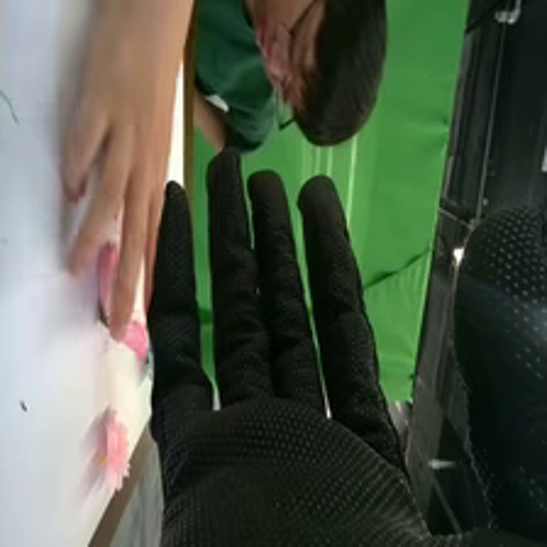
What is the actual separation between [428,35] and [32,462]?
1567mm

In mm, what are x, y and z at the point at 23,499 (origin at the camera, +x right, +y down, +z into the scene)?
(-171, 87, 186)

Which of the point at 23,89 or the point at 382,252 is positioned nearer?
the point at 23,89

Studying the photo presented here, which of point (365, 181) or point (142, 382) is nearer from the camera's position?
point (142, 382)

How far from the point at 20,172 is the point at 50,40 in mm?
57

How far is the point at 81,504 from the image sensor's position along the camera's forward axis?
0.247 metres

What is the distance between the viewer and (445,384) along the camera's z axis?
2.028 m

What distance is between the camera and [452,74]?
1310mm

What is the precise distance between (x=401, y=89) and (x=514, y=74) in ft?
4.386

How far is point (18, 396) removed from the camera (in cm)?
17.8

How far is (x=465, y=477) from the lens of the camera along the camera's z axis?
6.381ft

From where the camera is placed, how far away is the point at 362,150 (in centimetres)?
136.0

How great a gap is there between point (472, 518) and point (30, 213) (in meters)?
2.433

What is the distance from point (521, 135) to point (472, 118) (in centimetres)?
40.0

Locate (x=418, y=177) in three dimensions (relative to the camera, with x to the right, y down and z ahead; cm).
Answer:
(70.8, -26.4, 136.2)

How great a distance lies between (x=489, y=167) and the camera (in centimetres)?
219.3

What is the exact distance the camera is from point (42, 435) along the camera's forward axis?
0.199 metres

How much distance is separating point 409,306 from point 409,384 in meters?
0.229

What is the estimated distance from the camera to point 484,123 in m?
2.202

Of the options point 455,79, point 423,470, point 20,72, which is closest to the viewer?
point 20,72

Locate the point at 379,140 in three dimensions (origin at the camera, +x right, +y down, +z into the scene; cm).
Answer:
(51.0, -36.3, 135.4)

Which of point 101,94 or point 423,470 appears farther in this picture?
point 423,470

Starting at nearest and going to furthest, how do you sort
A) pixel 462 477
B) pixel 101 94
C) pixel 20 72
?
pixel 20 72 → pixel 101 94 → pixel 462 477
